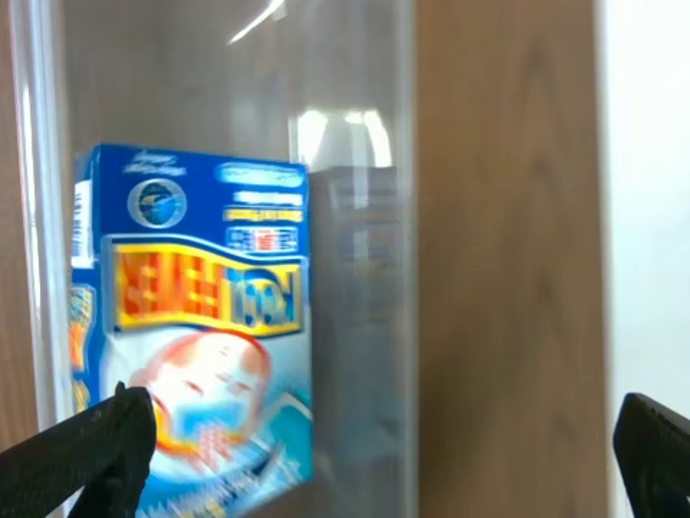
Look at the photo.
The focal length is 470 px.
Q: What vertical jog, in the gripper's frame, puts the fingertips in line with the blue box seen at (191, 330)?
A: down 46 mm
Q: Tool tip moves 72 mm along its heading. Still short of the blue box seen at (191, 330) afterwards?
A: yes
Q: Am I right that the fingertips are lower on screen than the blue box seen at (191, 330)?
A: yes
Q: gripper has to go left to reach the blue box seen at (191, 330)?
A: yes
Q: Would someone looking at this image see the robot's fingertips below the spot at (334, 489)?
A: no
